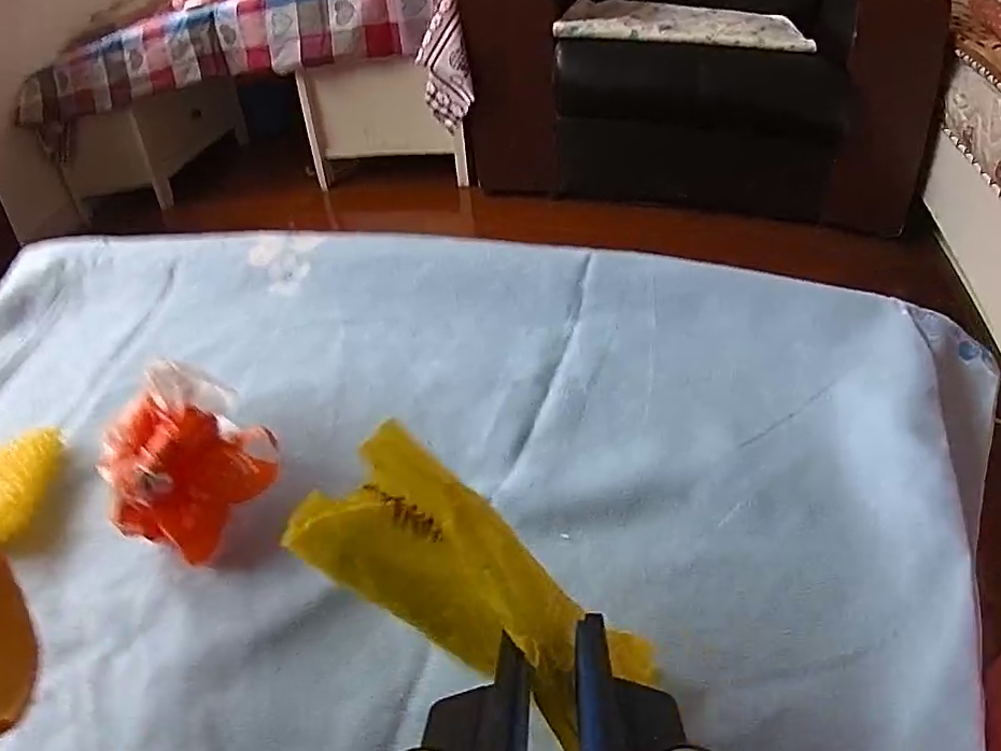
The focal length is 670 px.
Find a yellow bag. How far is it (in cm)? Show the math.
Position in the image: (417, 542)
Edges: (433, 641), (515, 533)
Span in pixels = √((515 - 433)² + (641 - 533)²) = 136 px
Real span ≈ 2.7 cm
Distance from the camera = focal length · real span / span in pixels = 670 · 2.7 / 136 = 13.3 cm
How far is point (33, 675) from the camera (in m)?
0.12
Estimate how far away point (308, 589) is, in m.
0.18
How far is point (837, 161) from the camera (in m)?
1.10
